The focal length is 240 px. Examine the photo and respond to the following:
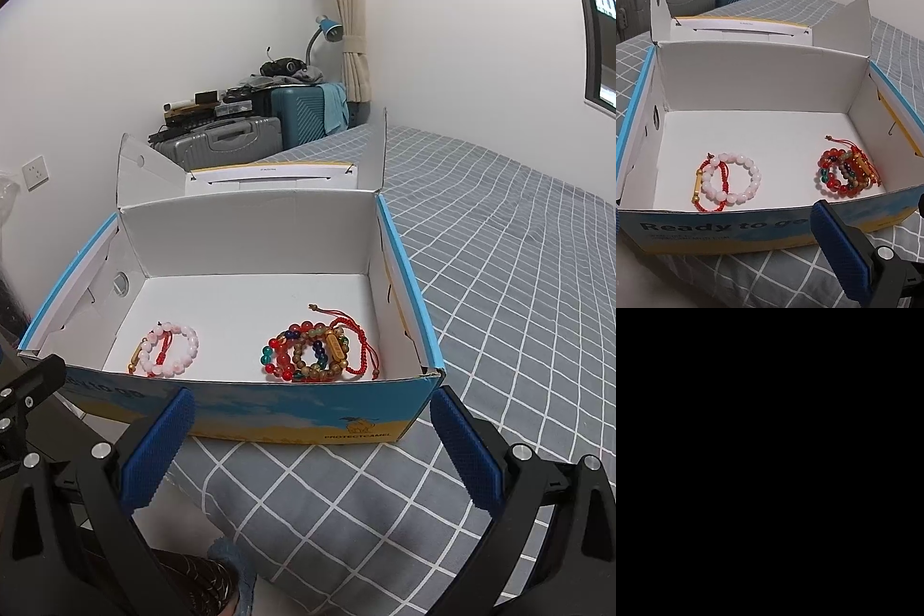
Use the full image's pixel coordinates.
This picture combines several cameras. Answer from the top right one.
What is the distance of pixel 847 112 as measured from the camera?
0.431m

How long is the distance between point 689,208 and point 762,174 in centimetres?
10.3

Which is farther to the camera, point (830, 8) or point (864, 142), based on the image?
point (830, 8)

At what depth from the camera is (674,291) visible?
2.034ft

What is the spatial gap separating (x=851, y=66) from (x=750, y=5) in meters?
0.792

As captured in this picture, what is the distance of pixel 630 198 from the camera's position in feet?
0.545

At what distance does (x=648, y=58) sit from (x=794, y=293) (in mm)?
313

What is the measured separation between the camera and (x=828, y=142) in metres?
0.370

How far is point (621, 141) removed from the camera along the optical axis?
0.513 ft

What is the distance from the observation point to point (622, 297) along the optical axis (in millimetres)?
553

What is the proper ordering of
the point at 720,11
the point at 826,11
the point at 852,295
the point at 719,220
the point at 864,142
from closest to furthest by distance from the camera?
the point at 852,295 < the point at 719,220 < the point at 864,142 < the point at 720,11 < the point at 826,11

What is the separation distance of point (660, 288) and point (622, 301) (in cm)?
14.2

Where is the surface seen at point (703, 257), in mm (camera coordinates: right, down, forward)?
(-70, 120, 248)

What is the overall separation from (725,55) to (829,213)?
265 millimetres

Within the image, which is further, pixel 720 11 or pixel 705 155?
pixel 720 11

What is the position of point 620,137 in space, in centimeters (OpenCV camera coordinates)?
(-11.5, -1.2, 15.8)

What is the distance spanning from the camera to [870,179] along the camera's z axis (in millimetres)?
317

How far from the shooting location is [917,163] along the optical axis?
26.9 centimetres

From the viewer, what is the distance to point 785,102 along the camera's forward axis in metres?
0.386

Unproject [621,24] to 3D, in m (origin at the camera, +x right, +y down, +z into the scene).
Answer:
(-0.503, -0.468, 0.628)

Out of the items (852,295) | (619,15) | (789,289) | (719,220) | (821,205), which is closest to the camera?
(852,295)

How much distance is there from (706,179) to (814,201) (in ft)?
0.455

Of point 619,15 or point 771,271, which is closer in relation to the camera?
point 771,271
